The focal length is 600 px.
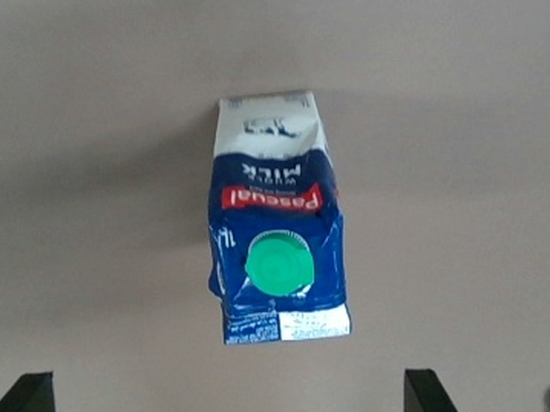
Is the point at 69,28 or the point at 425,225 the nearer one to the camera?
the point at 69,28

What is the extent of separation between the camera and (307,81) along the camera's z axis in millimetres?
463

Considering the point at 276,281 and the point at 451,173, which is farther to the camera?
the point at 451,173

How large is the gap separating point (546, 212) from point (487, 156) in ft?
0.261

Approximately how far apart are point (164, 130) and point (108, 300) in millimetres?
172

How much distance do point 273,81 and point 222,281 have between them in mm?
202

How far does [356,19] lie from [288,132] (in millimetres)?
118

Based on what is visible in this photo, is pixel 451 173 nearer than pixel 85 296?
Yes

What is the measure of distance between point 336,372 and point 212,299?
147 mm

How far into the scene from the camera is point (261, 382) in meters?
0.590

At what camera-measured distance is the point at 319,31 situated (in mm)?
446

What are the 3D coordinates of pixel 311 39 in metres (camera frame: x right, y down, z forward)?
(0.028, -0.128, 0.448)

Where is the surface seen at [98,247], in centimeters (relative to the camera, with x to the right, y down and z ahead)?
(-15.3, 3.5, 51.6)

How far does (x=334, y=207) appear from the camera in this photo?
0.307 metres

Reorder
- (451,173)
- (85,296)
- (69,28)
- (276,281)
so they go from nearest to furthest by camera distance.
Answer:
(276,281)
(69,28)
(451,173)
(85,296)

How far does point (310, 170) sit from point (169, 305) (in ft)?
0.848

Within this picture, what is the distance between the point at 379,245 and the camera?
1.738 ft

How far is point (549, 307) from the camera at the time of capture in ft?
1.863

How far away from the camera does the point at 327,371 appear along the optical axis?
23.15 inches

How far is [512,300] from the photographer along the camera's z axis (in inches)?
22.14

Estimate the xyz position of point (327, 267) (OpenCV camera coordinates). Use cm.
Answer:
(2.6, 3.1, 30.4)

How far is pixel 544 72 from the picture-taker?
0.468 metres

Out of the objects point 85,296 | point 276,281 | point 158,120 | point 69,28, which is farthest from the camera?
point 85,296
